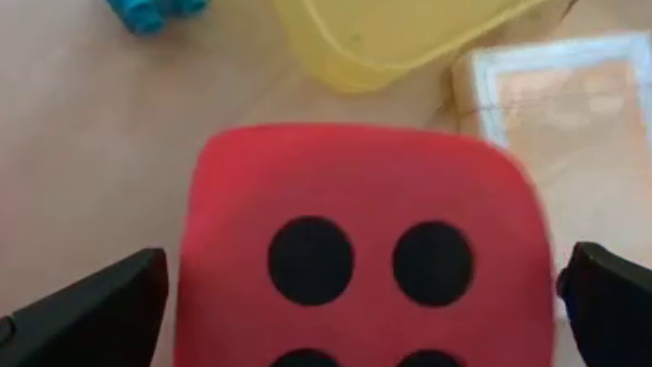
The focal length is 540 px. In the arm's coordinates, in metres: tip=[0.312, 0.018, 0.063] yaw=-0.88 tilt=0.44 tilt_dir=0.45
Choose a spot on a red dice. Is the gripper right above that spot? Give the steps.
Red dice: at (367, 324)
Where the gripper would land: (364, 268)
Gap right in the picture ≈ -0.003 m
Gap up in the picture ≈ -0.008 m
Picture right, in the arm's axes = (cos(yaw), sin(yaw)) = (cos(-0.88), sin(-0.88)) = (0.637, -0.771)
Picture up, in the arm's axes = (-sin(yaw), cos(yaw)) = (0.771, 0.637)
Move = gap right × picture right + gap up × picture up = -0.003 × (0.637, -0.771) + (-0.008) × (0.771, 0.637) = (-0.008, -0.003) m
New position = tip + move = (0.312, 0.018) + (-0.008, -0.003) = (0.304, 0.015) m
Distance to move = √((-0.008)² + (-0.003)²) = 0.009 m
Lined up (within 0.02 m)? 0.009 < 0.02, so yes
